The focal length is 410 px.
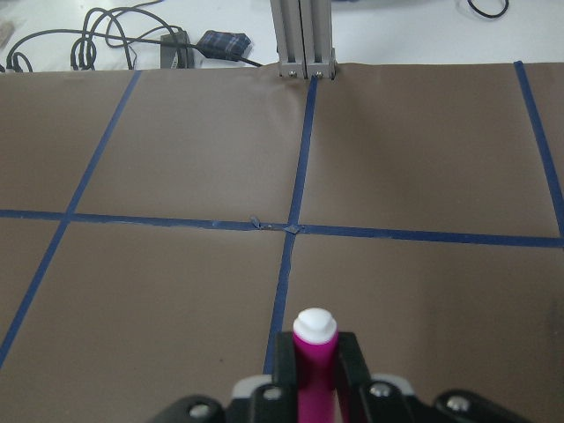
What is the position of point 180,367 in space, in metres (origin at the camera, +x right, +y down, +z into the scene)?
(-0.087, 0.130, 0.342)

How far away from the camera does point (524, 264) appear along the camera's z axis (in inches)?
13.82

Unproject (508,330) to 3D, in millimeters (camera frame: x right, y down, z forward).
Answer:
(178, 94, 324)

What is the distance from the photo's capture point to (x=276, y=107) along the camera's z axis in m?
0.49

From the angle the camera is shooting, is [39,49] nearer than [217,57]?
No

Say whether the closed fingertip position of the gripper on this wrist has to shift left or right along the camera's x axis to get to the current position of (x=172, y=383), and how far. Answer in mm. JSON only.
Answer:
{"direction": "left", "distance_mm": 103}

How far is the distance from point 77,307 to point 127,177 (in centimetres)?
15.3

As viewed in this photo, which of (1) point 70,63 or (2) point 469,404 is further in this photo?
(1) point 70,63

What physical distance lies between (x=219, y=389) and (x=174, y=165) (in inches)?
9.84

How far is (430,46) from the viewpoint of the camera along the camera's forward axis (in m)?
0.63

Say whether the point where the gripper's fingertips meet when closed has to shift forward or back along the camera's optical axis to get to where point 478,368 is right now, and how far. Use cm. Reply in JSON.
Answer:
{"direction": "forward", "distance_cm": 15.1}

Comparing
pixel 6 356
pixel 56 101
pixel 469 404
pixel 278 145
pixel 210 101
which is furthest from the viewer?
pixel 56 101

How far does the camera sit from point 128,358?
1.155 feet

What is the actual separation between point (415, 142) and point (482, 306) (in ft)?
0.60

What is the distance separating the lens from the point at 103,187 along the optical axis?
0.46 metres

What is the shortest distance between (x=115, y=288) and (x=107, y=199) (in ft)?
0.36

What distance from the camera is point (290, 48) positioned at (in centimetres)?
47.8

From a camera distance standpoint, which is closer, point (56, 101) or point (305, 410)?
point (305, 410)

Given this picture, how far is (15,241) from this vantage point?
0.44 meters

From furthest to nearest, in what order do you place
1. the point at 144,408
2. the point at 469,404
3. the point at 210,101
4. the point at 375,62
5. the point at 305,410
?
1. the point at 375,62
2. the point at 210,101
3. the point at 144,408
4. the point at 305,410
5. the point at 469,404

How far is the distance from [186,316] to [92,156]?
0.25m

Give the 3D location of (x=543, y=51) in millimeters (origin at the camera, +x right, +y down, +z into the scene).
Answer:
(379, -234, 595)

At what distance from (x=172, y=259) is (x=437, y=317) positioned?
0.25m

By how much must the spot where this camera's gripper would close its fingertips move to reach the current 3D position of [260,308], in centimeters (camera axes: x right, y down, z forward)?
(-3.2, 2.8, 20.1)

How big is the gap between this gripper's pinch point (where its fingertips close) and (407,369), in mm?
191

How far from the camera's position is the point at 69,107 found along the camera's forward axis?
0.55 metres

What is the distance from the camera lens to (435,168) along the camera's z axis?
41.7 cm
